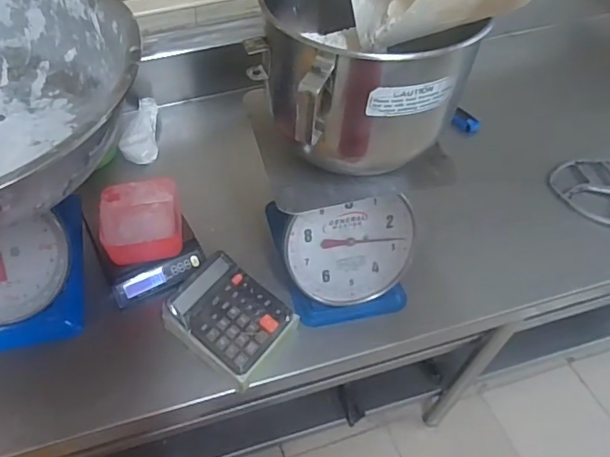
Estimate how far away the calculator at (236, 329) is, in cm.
75.3
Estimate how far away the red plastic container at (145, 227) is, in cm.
84.9
